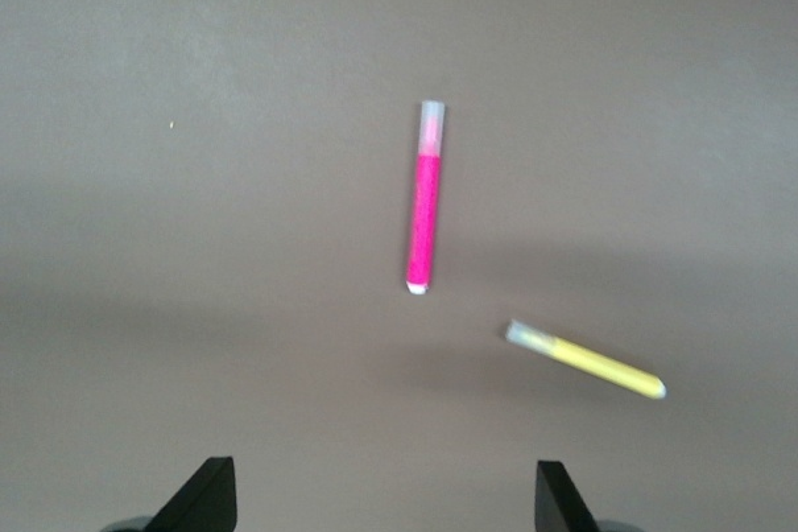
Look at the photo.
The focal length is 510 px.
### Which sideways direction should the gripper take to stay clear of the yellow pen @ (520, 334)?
left

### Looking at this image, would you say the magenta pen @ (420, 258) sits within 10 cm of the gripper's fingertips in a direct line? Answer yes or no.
no

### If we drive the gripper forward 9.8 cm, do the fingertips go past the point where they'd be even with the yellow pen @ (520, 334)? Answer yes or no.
no

